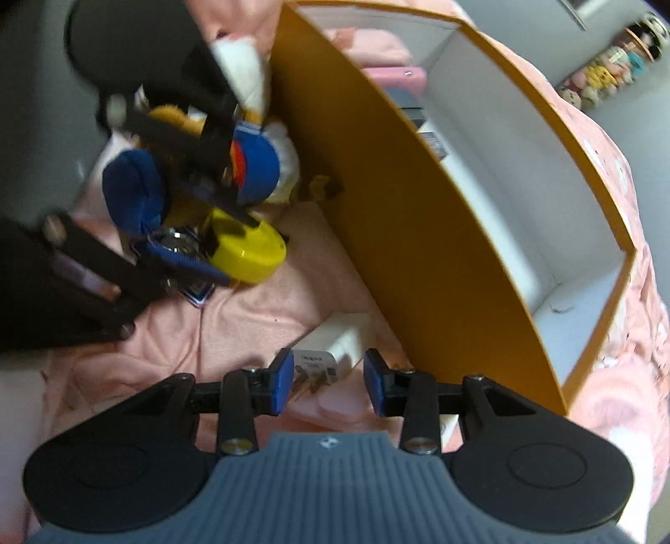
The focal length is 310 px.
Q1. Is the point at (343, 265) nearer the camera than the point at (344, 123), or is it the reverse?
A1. the point at (344, 123)

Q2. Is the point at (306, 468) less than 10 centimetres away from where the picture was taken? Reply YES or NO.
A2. YES

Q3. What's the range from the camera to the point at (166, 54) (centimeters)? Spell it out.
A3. seven centimetres

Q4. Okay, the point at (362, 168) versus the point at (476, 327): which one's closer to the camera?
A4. the point at (476, 327)

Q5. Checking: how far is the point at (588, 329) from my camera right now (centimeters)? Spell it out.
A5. sixteen centimetres

